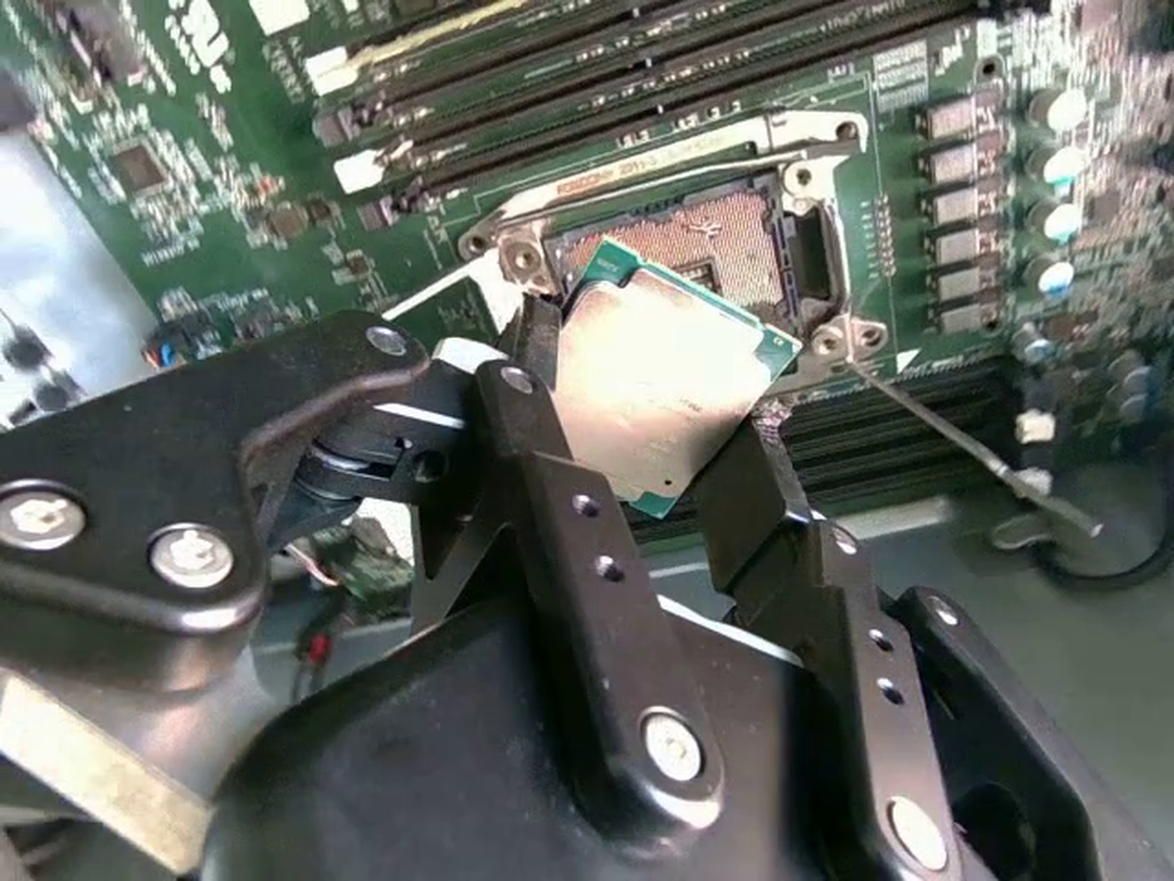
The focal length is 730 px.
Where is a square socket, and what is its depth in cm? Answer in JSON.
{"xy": [707, 237], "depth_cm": 18.2}
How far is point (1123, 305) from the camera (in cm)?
19.1
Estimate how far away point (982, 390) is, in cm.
20.4
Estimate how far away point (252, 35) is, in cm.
16.2
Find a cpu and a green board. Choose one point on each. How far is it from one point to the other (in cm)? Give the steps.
Cpu: at (661, 388), depth ≈ 14.6 cm
Green board: at (184, 112), depth ≈ 17.2 cm
Gap across the image ≈ 13.0 cm
Depth gap = 17.2 - 14.6 = 2.6 cm
Straight-line distance = √(gap across the image² + depth gap²) = √(13.0² + 2.6²) = 13.3 cm
